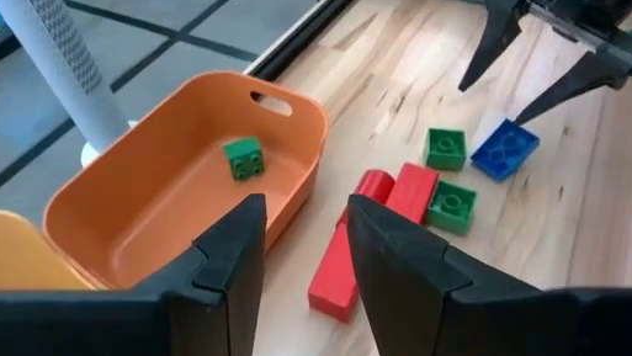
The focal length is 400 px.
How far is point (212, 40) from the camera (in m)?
2.216
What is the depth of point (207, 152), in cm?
40.9
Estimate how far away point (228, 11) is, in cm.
242.3
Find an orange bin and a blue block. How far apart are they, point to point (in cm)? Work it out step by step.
Orange bin: at (128, 213), depth: about 35.0 cm
Blue block: at (498, 158), depth: about 35.3 cm
Offset across the image: about 33.1 cm
Depth offset = 35.3 - 35.0 = 0.3 cm
Total distance = sqrt(offset across the image^2 + depth offset^2) = sqrt(33.1^2 + 0.3^2) = 33.1 cm
